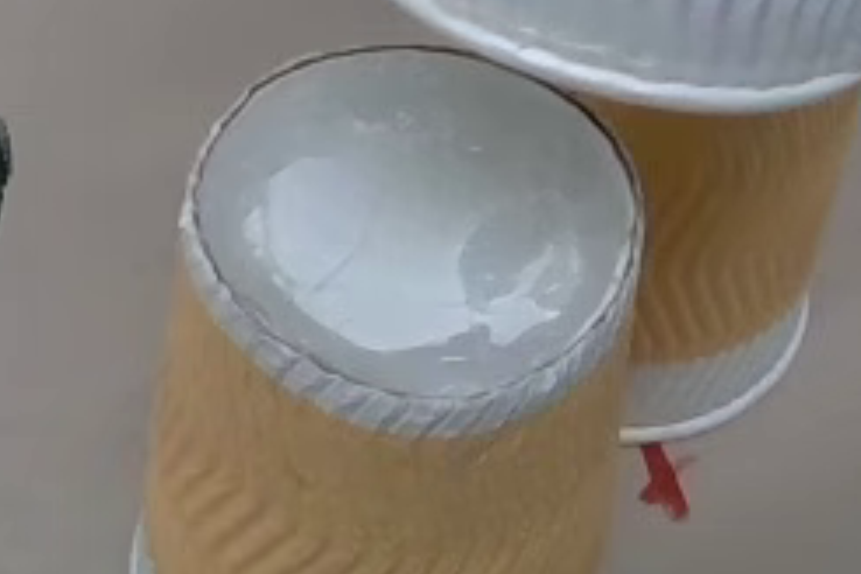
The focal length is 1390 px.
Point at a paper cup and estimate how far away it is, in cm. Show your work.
Location: (365, 568)
Edge pixels: (158, 400), (609, 461)
Size in pixels = √((609 − 158)² + (461 − 400)²) = 455 px
True size ≈ 5.4 cm
Distance = focal length × true size / size in pixels = 1390 × 5.4 / 455 = 16.5 cm
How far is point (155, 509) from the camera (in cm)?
18.2
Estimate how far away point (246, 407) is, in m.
0.150
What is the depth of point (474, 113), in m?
0.158
